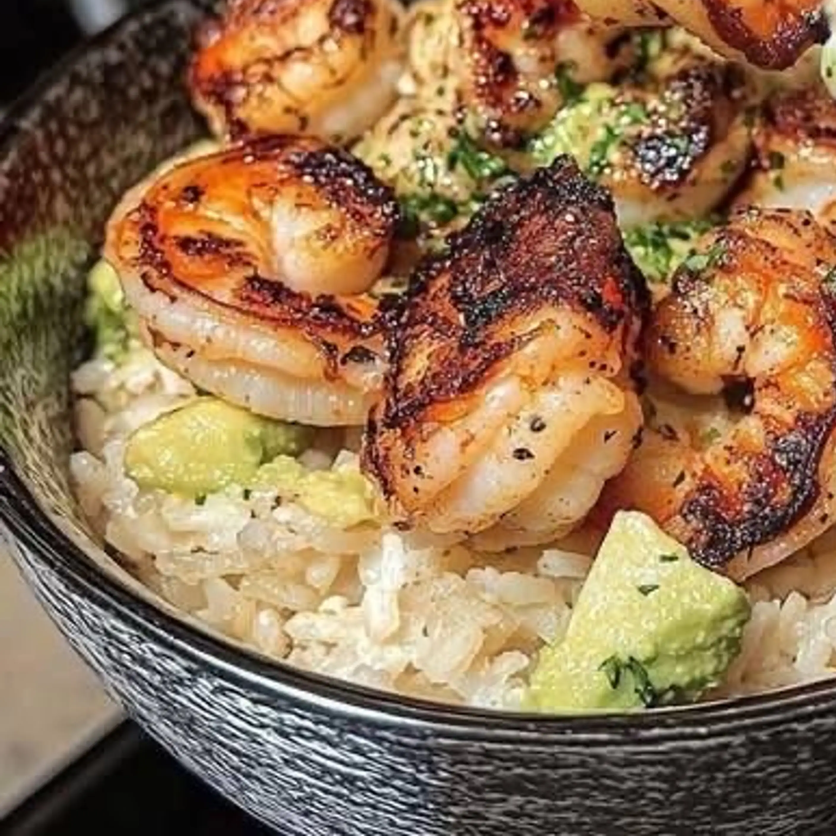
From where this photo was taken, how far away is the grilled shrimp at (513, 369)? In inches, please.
Roughly 15.3 inches.

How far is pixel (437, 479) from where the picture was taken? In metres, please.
Roughly 0.390 metres.

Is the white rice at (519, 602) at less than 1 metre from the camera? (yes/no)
Yes.

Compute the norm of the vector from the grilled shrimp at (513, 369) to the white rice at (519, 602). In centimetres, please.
Roughly 3.9 centimetres.

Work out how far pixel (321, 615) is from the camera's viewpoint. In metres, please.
Roughly 0.418 metres.

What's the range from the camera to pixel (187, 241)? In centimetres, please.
Roughly 43.2 centimetres.

